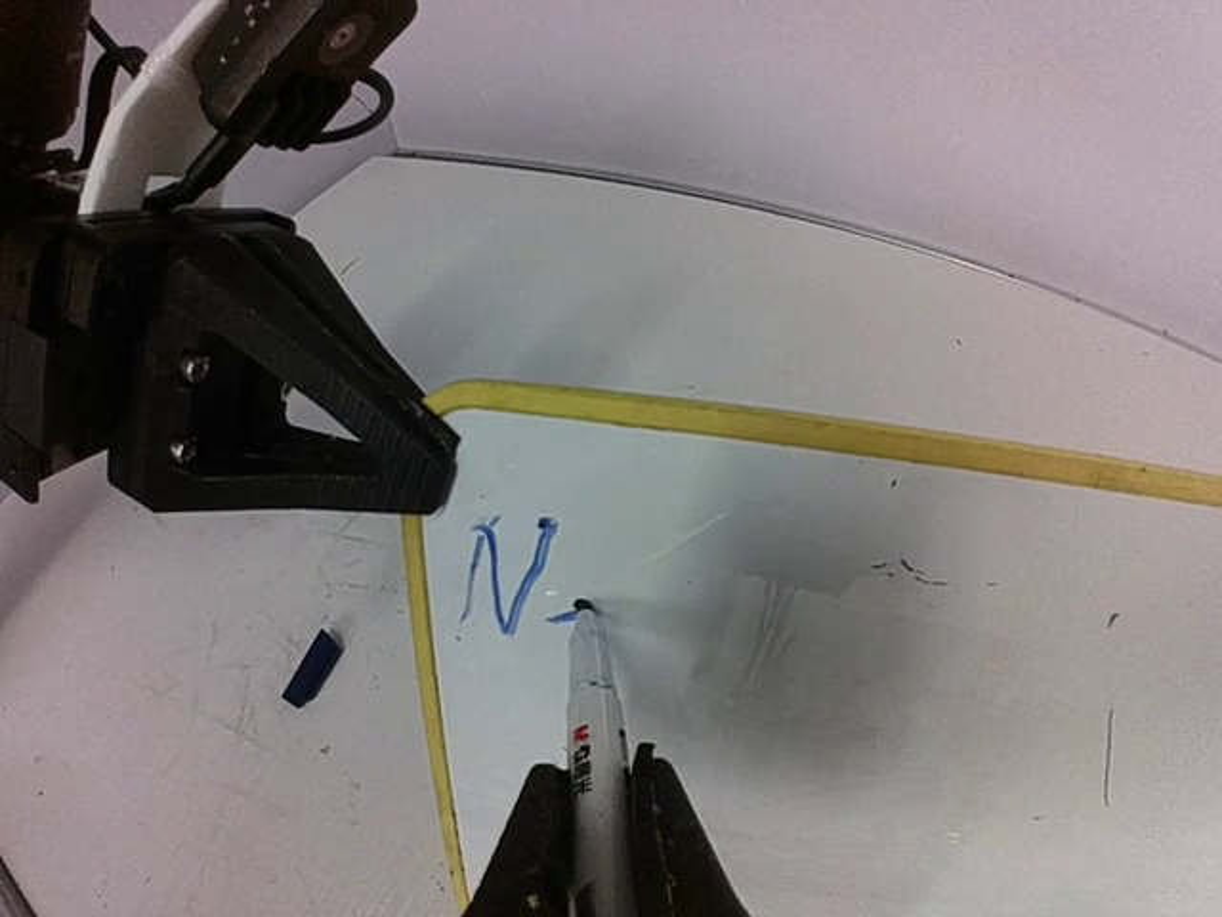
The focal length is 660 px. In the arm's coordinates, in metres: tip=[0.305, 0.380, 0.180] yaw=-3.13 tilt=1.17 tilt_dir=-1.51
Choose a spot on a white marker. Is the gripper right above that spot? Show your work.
White marker: at (600, 887)
Spot straight below the gripper: (654, 877)
Gap right in the image ≈ 0.002 m
Gap up in the image ≈ -0.016 m
Image right, in the arm's axes = (cos(yaw), sin(yaw)) = (cos(-3.13), sin(-3.13)) = (-1.000, -0.012)
Image up, in the arm's axes = (-sin(yaw), cos(yaw)) = (0.012, -1.000)
Move = gap right · image right + gap up · image up = 0.002 · (-1.000, -0.012) + (-0.016) · (0.012, -1.000) = (-0.002, 0.016) m
New position = tip + move = (0.305, 0.380) + (-0.002, 0.016) = (0.303, 0.396) m
Distance to move = √((-0.002)² + 0.016²) = 0.016 m
Lined up (within 0.02 m)? 0.016 < 0.02, so yes
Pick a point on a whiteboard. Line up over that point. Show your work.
Whiteboard: at (927, 688)
Spot straight below the gripper: (654, 877)
Gap right in the image ≈ 0.065 m
Gap up in the image ≈ 0.021 m
Image right, in the arm's axes = (cos(yaw), sin(yaw)) = (cos(-3.13), sin(-3.13)) = (-1.000, -0.012)
Image up, in the arm's axes = (-sin(yaw), cos(yaw)) = (0.012, -1.000)
Move = gap right · image right + gap up · image up = 0.065 · (-1.000, -0.012) + 0.021 · (0.012, -1.000) = (-0.065, -0.022) m
New position = tip + move = (0.305, 0.380) + (-0.065, -0.022) = (0.240, 0.358) m
Distance to move = √((-0.065)² + (-0.022)²) = 0.069 m
Lined up before the move (within 0.02 m)? 0.069 ≥ 0.02, so no
